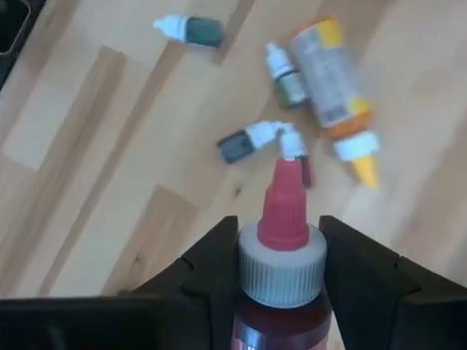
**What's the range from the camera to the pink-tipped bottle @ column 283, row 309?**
9.1 centimetres.

